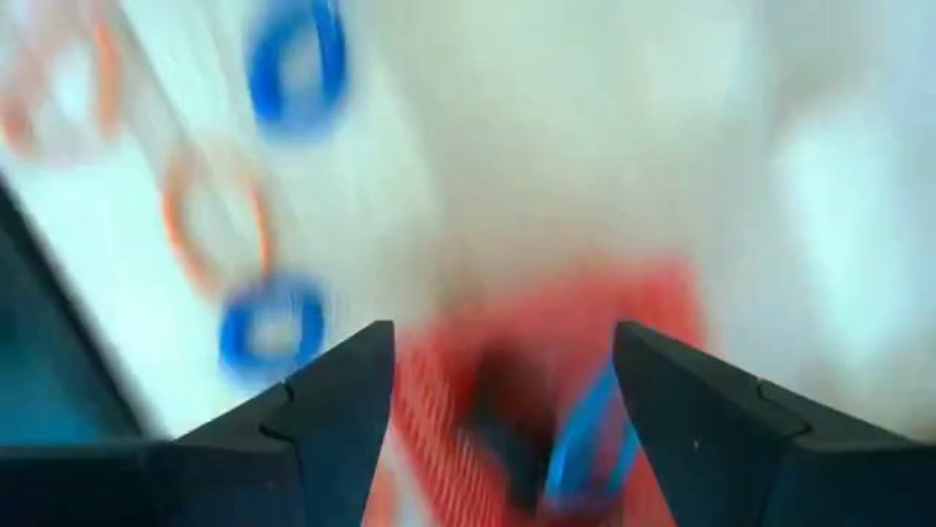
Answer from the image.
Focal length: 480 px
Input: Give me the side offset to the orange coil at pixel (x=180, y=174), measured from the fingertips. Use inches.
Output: 5.5 inches left
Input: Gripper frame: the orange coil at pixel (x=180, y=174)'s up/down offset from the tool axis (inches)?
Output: 0.7 inches up
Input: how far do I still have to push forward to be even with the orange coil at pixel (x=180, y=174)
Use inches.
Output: 4.7 inches
